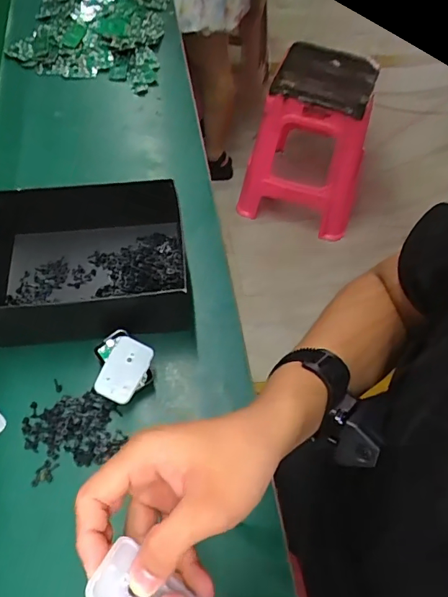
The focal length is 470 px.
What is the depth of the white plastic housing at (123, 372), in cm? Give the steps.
Endpoints: (135, 339), (104, 397)
Physical size: about 7.3 cm
Size in pixels = sqrt((135 - 104)^2 + (397 - 339)^2) = 66 px
Depth = focal length * physical size / size in pixels = 470 * 7.3 / 66 = 52.0 cm
